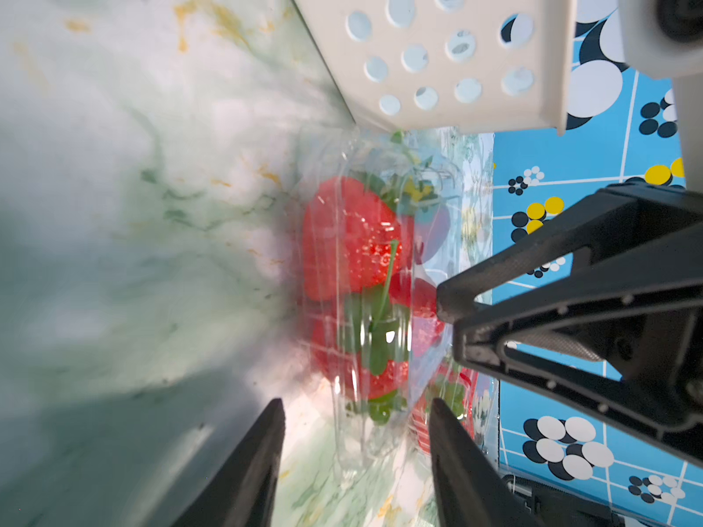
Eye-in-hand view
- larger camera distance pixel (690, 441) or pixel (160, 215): Pixel (690, 441)
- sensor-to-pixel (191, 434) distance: 3 in
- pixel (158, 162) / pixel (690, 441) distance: 7 in
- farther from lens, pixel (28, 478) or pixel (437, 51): Pixel (437, 51)
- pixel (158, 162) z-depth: 3 in
